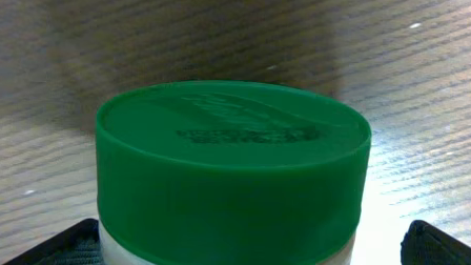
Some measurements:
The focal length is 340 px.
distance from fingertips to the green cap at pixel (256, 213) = 3.2 centimetres
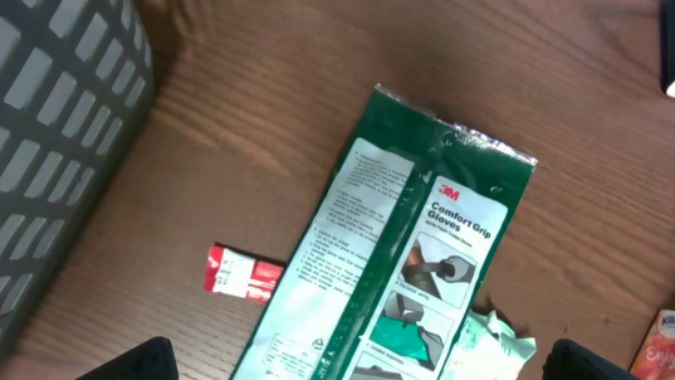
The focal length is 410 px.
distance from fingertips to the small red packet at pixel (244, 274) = 22.4 centimetres
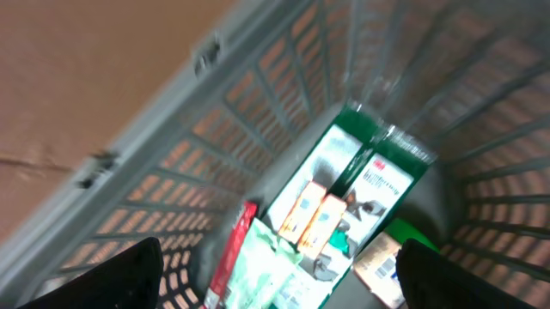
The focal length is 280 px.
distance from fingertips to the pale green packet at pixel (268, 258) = 27.7 centimetres
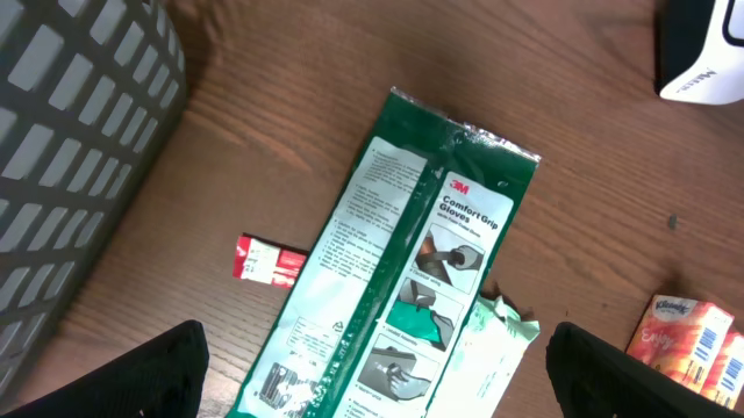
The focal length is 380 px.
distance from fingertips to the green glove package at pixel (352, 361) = 20.5 centimetres
